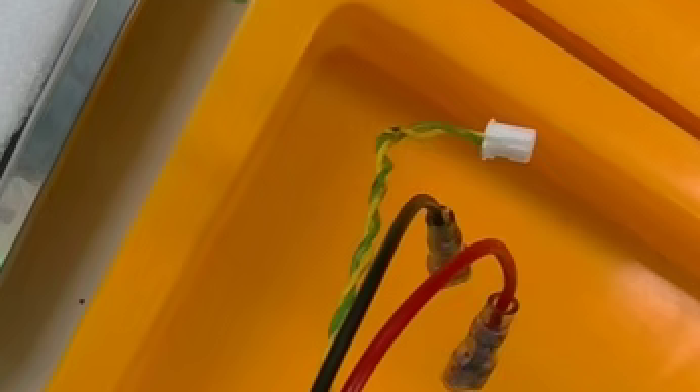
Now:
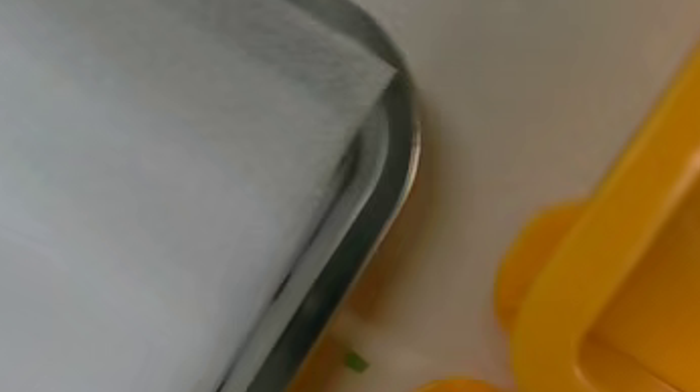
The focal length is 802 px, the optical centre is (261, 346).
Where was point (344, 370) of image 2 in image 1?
[226, 1]
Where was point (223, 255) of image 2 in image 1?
out of view
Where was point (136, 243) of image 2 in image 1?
out of view
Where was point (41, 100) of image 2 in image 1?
out of view
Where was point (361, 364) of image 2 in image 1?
out of view
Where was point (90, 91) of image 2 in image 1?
out of view
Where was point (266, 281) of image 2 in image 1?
out of view
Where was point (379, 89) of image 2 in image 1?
out of view
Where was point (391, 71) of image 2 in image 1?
out of view
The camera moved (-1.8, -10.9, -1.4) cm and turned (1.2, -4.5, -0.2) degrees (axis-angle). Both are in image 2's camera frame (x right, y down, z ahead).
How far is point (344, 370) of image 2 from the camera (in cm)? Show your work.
Same point in image 1: (226, 1)
Lens distortion: small
With the camera's turn undone = (226, 1) rotated by (-1.2, 4.5, 0.2) degrees = (290, 21)
Disparity in y = 21 − 370 = -349 px
Pixels from centre = 21 − 346 = -325 px
Depth = (focal length × move down − pixels from centre × move ahead) / disparity = (802 × (-10.9) − (-325) × (-1.4)) / (-349) = (-8741.8 − 455) / (-349) = -9196.8 / (-349) = 26.4 cm
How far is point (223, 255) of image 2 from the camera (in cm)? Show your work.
Same point in image 1: out of view, so can't triangulate
Depth by eye ≈ 24.4 cm
